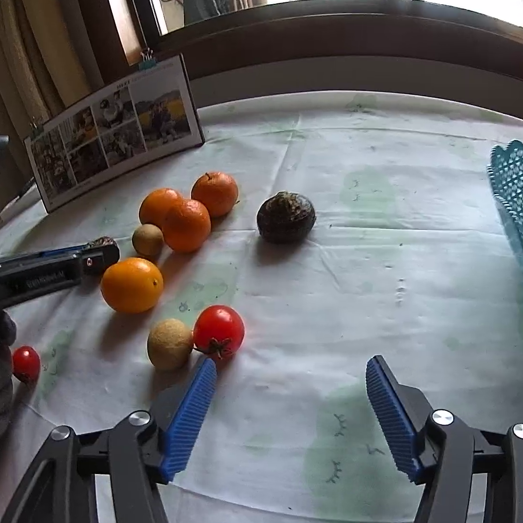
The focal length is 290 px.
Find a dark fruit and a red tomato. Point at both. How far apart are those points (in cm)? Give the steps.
Dark fruit: at (287, 214), depth ≈ 18.4 cm
Red tomato: at (219, 327), depth ≈ 13.7 cm
Offset across the image ≈ 7.5 cm
Depth offset = 18.4 − 13.7 = 4.7 cm
Straight-line distance = √(offset across the image² + depth offset²) = √(7.5² + 4.7²) = 8.9 cm
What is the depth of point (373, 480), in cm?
10.0
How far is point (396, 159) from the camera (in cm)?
25.1
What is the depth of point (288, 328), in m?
0.15
